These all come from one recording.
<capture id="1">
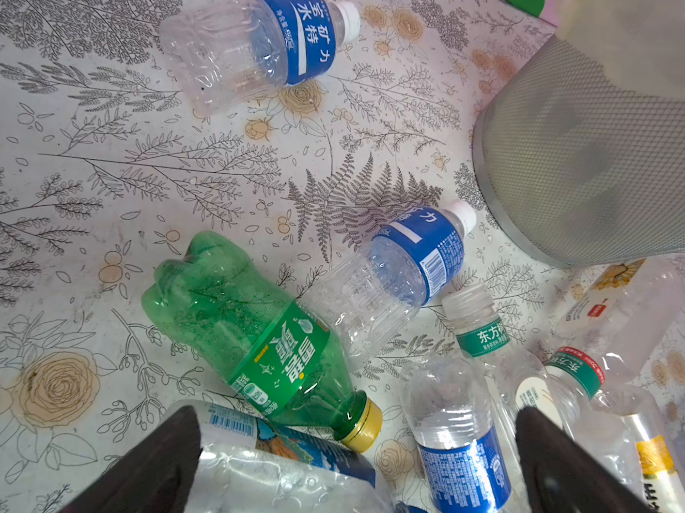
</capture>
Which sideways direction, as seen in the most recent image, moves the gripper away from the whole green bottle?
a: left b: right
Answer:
b
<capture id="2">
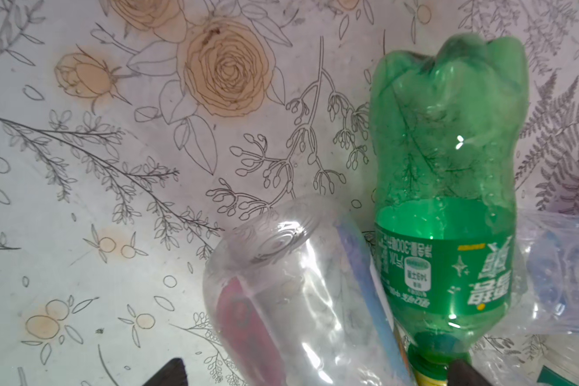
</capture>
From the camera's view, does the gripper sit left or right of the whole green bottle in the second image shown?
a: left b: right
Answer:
a
